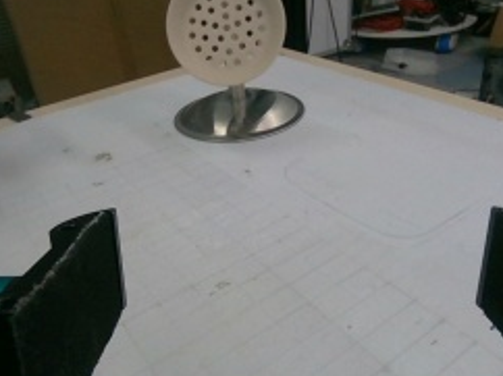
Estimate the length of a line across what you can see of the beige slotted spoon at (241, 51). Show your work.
Physical size ≈ 10.5 cm
Edge pixels: (175, 58), (279, 48)
Size in the image = sqrt((279 - 175)^2 + (58 - 48)^2) = 104 px
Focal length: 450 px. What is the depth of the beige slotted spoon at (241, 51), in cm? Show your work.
Distance from the camera = focal length * physical size / size in the image = 450 * 10.5 / 104 = 45.4 cm
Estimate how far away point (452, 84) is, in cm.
230.1
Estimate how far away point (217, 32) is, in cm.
45.3
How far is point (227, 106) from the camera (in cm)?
52.0
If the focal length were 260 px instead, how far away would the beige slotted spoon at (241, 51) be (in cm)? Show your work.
Distance from the camera = focal length * physical size / size in the image = 260 * 10.5 / 104 = 26.2 cm
